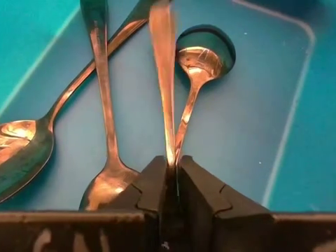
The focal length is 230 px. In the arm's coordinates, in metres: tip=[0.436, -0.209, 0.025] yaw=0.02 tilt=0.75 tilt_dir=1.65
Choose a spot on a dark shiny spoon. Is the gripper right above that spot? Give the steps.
Dark shiny spoon: pixel (163, 77)
Where the gripper would land: (170, 174)
Gap right in the image ≈ -0.002 m
Gap up in the image ≈ 0.056 m
Image right, in the arm's axes = (cos(yaw), sin(yaw)) = (cos(0.02), sin(0.02)) = (1.000, 0.020)
Image up, in the arm's axes = (-sin(yaw), cos(yaw)) = (-0.020, 1.000)
Move = gap right · image right + gap up · image up = -0.002 · (1.000, 0.020) + 0.056 · (-0.020, 1.000) = (-0.003, 0.056) m
Target = tip + move = (0.436, -0.209) + (-0.003, 0.056) = (0.433, -0.153) m
Distance to move = √((-0.003)² + 0.056²) = 0.056 m
Lined up (within 0.02 m)? 0.056 ≥ 0.02, so no
